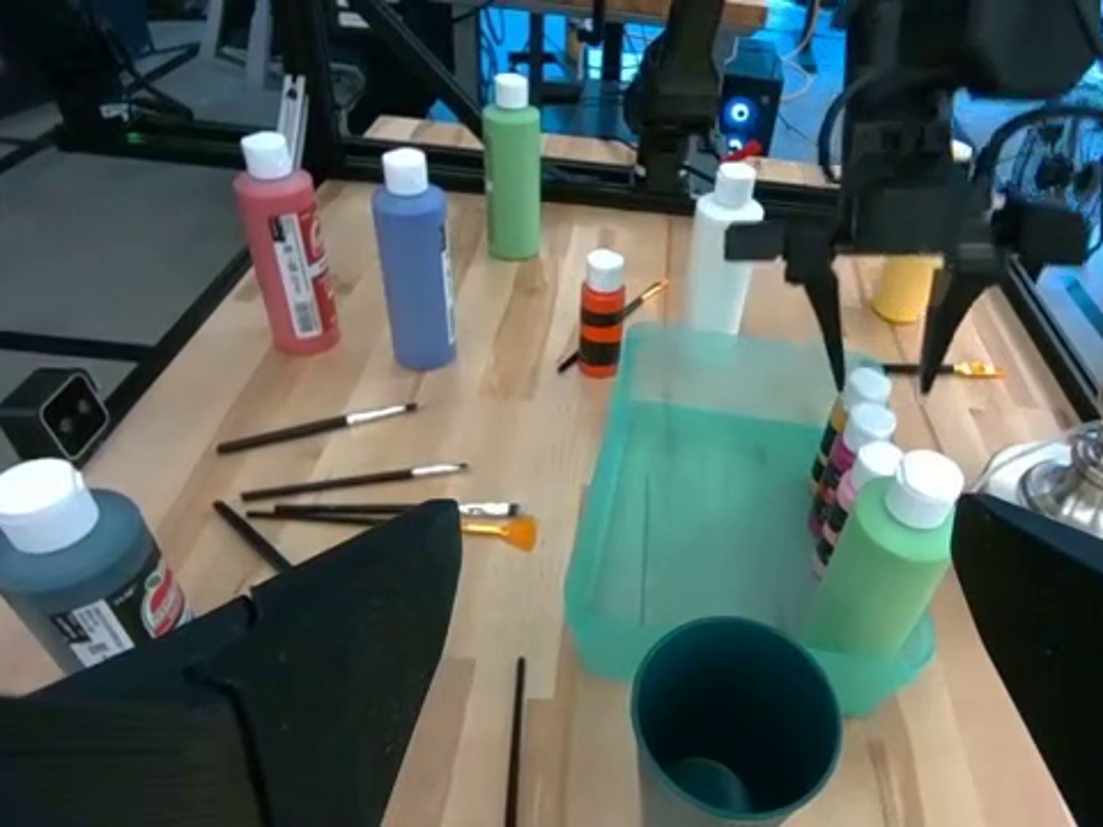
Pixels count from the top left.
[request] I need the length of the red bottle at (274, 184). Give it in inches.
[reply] 6.5 inches
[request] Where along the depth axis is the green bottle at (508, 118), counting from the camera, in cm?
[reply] 62.6 centimeters
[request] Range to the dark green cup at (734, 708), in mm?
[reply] 344 millimeters
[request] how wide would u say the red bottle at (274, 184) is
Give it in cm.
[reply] 4.7 centimeters
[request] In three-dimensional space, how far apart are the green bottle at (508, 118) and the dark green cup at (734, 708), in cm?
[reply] 50.3 centimeters
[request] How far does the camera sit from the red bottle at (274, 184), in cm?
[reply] 49.3 centimeters
